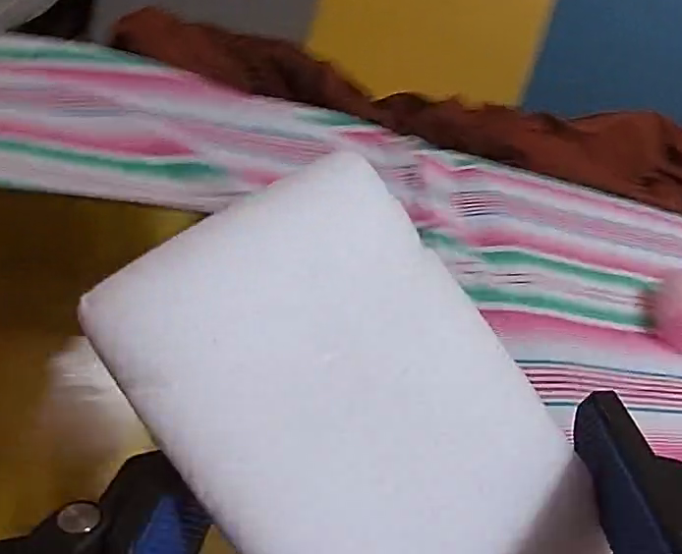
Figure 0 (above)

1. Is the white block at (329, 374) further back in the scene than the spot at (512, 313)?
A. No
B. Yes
A.
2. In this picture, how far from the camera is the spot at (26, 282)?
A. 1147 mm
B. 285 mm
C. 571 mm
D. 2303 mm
B.
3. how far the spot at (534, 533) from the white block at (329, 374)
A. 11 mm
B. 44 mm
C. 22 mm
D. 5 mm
B.
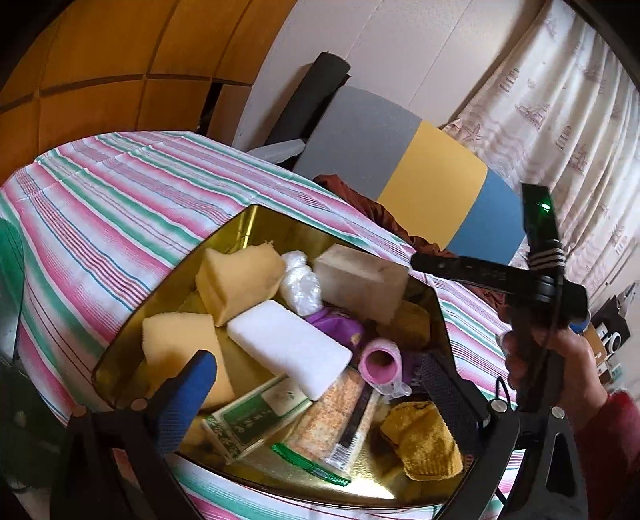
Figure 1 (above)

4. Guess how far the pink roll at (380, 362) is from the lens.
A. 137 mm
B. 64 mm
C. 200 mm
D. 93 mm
C.
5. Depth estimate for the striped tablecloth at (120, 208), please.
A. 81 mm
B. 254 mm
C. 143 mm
B.
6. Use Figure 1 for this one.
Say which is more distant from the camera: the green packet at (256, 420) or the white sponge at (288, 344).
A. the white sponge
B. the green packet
A.
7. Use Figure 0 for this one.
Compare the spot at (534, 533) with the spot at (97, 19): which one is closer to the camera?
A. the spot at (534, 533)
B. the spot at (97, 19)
A.
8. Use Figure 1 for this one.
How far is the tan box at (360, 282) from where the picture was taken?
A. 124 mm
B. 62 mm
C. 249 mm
C.
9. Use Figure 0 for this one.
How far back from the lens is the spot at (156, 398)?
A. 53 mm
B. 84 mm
B.
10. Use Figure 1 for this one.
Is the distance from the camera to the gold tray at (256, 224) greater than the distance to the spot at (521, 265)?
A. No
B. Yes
A.
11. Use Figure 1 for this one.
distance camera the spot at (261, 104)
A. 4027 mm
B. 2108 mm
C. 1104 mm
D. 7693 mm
C.
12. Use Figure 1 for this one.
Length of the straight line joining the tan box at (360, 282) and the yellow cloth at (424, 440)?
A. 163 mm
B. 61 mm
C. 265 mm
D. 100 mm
A.
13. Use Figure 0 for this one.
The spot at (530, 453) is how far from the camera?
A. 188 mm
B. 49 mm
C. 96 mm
C.
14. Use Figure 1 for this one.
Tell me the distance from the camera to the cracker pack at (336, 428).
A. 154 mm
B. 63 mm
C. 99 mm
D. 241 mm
A.
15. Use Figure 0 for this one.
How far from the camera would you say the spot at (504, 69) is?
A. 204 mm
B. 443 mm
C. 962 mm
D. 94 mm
C.
